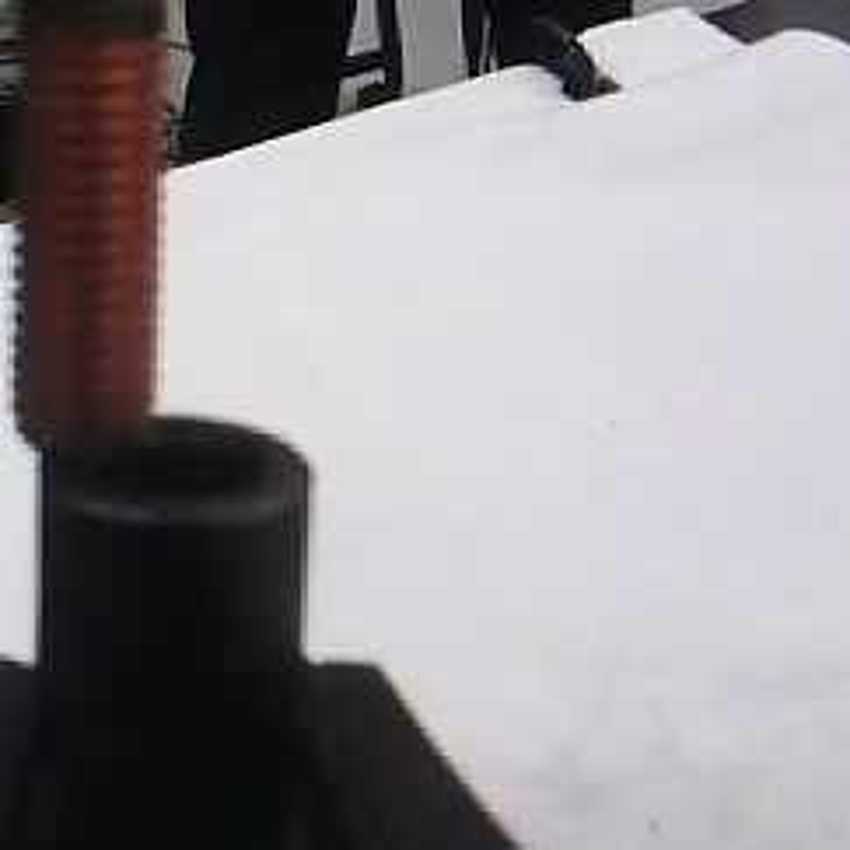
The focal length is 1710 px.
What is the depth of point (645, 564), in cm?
49.6
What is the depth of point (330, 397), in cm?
59.8
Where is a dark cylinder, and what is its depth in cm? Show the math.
Position in the image: (173, 662)
Edge pixels: (44, 701), (295, 711)
Size in pixels = √((295 − 44)² + (711 − 701)²) = 251 px
Real size ≈ 1.6 cm
Distance = focal length × real size / size in pixels = 1710 × 1.6 / 251 = 10.9 cm
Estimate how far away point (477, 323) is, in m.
0.623
